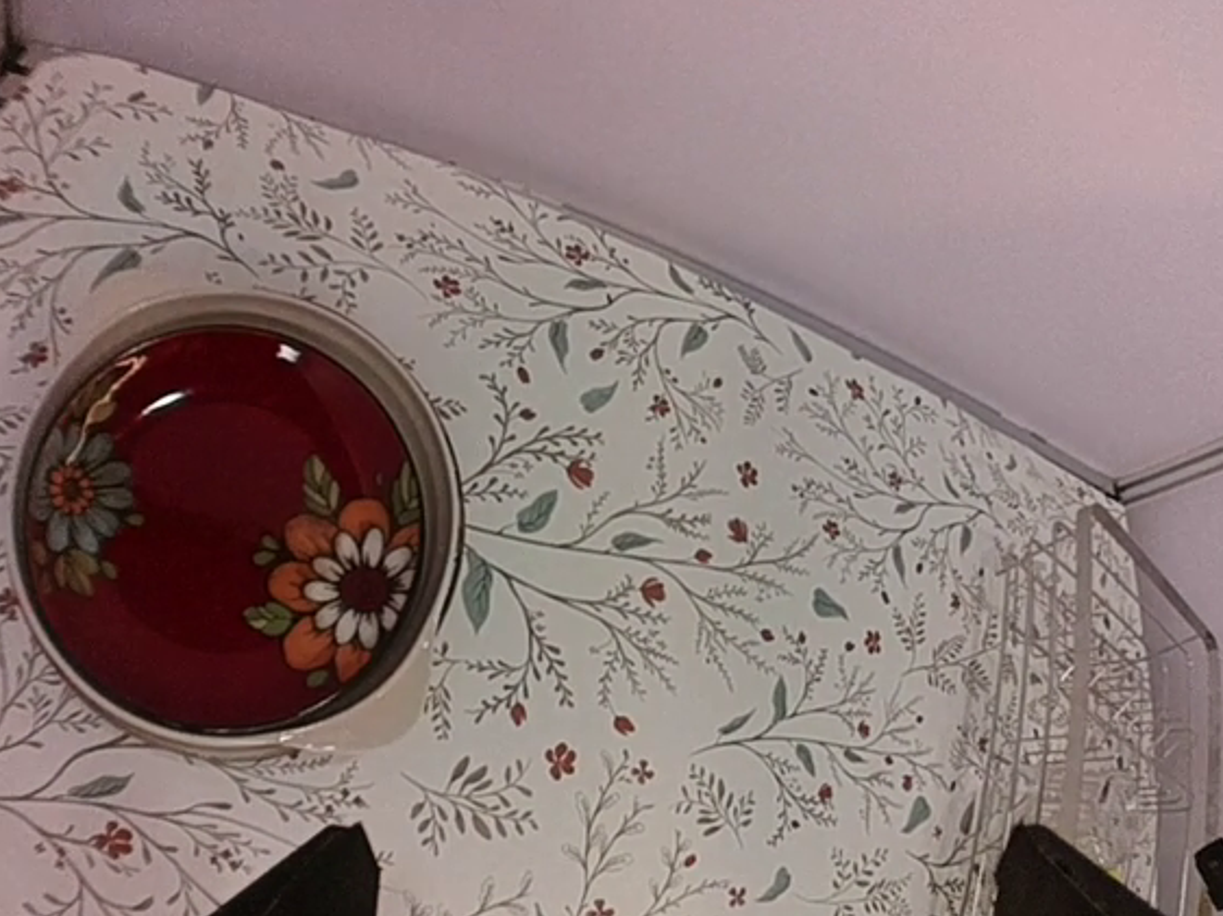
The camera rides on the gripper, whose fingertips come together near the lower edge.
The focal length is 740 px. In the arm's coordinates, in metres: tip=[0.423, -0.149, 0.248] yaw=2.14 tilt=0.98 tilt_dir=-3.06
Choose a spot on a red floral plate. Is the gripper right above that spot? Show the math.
Red floral plate: at (227, 527)
Where the gripper would land: (364, 799)
Error right in the image ≈ -0.073 m
Error up in the image ≈ 0.095 m
Image right, in the arm's axes = (cos(yaw), sin(yaw)) = (cos(2.14), sin(2.14)) = (-0.539, 0.842)
Image up, in the arm's axes = (-sin(yaw), cos(yaw)) = (-0.842, -0.539)
Move = error right · image right + error up · image up = -0.073 · (-0.539, 0.842) + 0.095 · (-0.842, -0.539) = (-0.041, -0.113) m
New position = tip + move = (0.423, -0.149) + (-0.041, -0.113) = (0.382, -0.262) m
Length of the move = √((-0.041)² + (-0.113)²) = 0.120 m
Lined up (within 0.02 m)? 0.120 ≥ 0.02, so no
